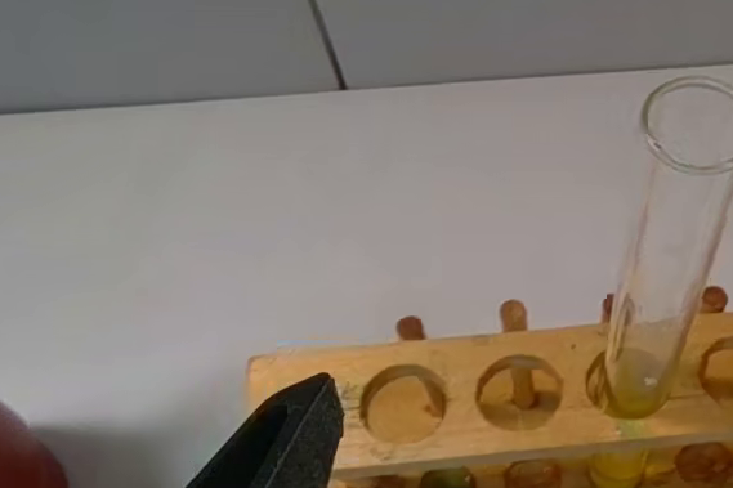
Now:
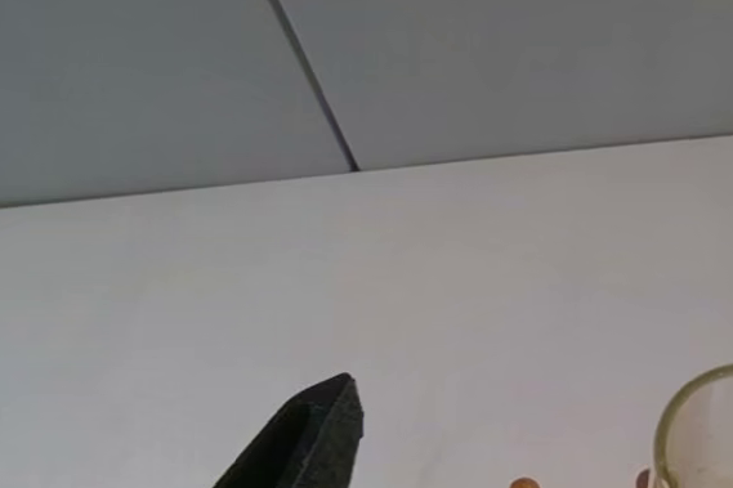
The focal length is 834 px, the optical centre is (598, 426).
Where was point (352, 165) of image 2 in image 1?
[341, 84]
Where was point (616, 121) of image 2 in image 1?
[577, 52]
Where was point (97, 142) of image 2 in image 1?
[113, 53]
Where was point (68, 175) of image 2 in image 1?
[83, 85]
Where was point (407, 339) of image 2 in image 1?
[396, 231]
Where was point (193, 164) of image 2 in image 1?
[200, 78]
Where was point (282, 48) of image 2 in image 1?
out of view
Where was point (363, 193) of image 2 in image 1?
[353, 110]
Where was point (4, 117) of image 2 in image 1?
[31, 25]
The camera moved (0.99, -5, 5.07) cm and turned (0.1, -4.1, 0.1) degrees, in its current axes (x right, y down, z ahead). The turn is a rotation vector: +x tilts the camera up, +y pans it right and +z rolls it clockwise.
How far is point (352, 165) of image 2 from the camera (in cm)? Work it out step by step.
Match in image 1: (341, 84)
Lens distortion: small
With the camera's turn undone = (341, 84) rotated by (-0.1, 4.1, -0.1) degrees = (405, 93)
Shift in y = 93 - 165 = -72 px
Pixels from centre = 93 - 426 = -333 px
Depth = (focal length · move down - pixels from centre · move ahead) / shift = (834 · (-5) - (-333) · 5.07) / (-72) = (-4170 - (-1688.31)) / (-72) = -2481.69 / (-72) = 34.5 cm
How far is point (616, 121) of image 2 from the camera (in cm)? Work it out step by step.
Match in image 1: (577, 52)
Lens distortion: small
With the camera's turn undone = (577, 52) rotated by (-0.1, 4.1, -0.1) degrees = (636, 53)
Shift in y = 53 - 121 = -68 px
Pixels from centre = 53 - 426 = -373 px
Depth = (focal length · move down - pixels from centre · move ahead) / shift = (834 · (-5) - (-373) · 5.07) / (-68) = (-4170 - (-1891.11)) / (-68) = -2278.89 / (-68) = 33.5 cm
